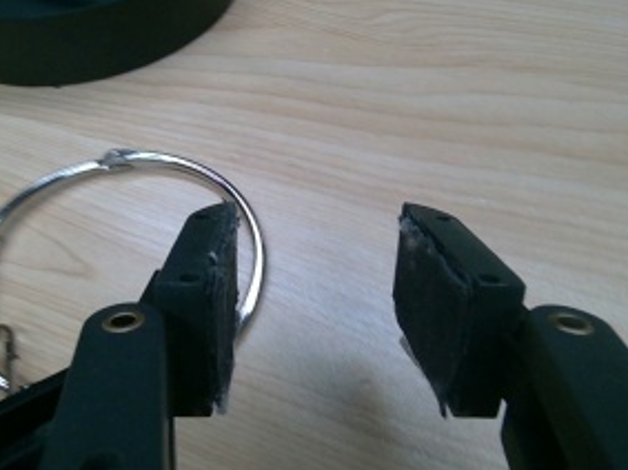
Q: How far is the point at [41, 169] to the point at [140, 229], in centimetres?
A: 4.9 cm
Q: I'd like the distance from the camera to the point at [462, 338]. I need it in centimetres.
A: 7.6 cm
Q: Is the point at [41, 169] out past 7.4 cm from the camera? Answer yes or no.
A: yes
